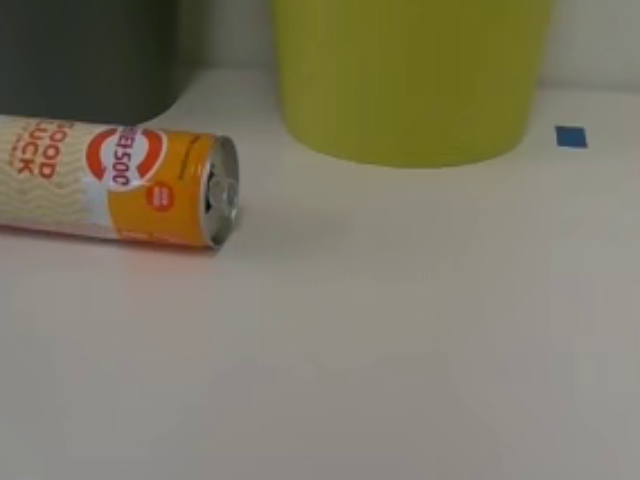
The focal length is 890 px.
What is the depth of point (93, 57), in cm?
52.5
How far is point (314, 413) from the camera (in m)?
0.312
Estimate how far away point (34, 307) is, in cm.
36.8
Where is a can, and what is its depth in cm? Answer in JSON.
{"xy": [30, 174], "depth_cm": 39.7}
